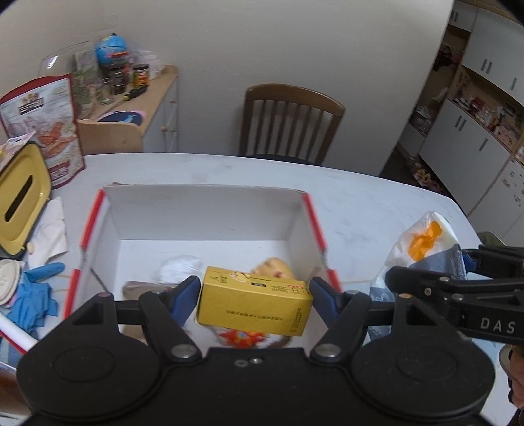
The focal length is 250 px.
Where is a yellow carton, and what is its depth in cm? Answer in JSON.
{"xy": [239, 300], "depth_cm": 13.6}
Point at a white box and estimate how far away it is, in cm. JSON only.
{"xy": [137, 226], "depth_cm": 33.2}
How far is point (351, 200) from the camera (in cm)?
51.7
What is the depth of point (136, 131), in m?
0.469
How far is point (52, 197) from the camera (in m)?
0.365
